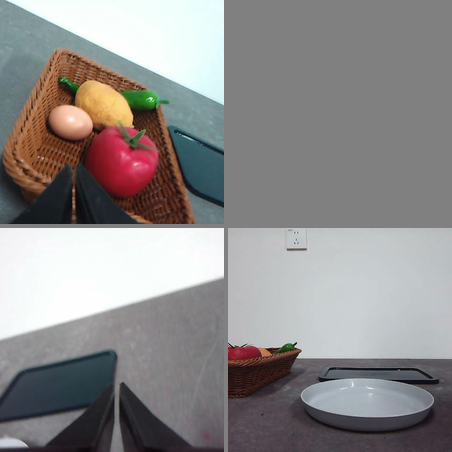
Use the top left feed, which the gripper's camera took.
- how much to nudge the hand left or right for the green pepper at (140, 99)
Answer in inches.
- Right 4.1 inches.
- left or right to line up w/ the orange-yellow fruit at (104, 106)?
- Right.
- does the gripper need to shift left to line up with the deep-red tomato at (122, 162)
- No.
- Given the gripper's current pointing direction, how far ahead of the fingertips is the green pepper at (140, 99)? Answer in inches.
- 11.6 inches.
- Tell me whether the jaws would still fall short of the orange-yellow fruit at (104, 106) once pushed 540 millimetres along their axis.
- No.
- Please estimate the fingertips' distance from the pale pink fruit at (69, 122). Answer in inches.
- 8.2 inches.
